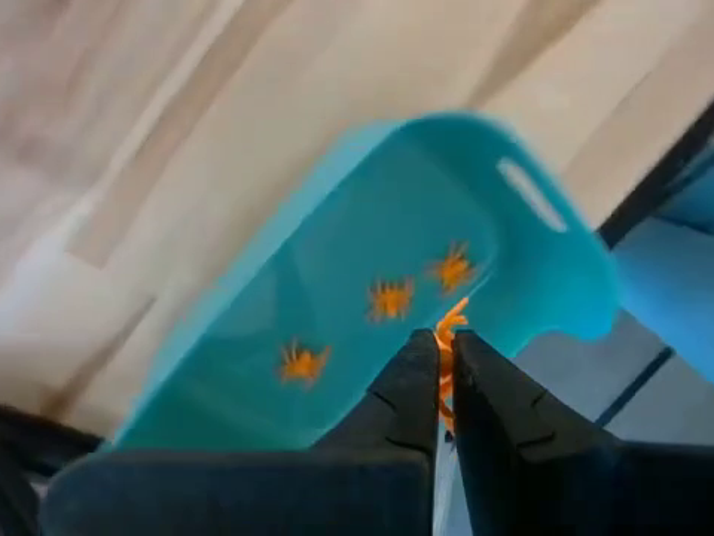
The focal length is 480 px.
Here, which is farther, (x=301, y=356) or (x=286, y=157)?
(x=301, y=356)

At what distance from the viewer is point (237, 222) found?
0.232m

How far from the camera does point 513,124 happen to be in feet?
0.808

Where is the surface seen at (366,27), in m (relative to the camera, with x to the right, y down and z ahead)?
(0.005, -0.105, 0.210)

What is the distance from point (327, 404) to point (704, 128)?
11.18 inches

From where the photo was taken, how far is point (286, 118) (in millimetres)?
218

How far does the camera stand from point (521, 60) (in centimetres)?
23.3

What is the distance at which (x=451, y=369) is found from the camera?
0.289 ft

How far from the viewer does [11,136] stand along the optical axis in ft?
0.642

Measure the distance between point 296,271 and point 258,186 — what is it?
4.6 centimetres

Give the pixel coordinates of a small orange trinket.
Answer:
(445, 331)

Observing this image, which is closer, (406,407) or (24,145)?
(406,407)

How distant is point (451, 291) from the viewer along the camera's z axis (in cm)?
27.2

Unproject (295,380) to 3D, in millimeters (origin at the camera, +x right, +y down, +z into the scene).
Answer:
(-34, 62, 271)

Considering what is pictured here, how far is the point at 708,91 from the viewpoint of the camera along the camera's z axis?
26.9cm

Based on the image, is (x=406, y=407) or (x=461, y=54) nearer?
(x=406, y=407)

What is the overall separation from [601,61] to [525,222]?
9.7cm

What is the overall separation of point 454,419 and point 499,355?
14 millimetres
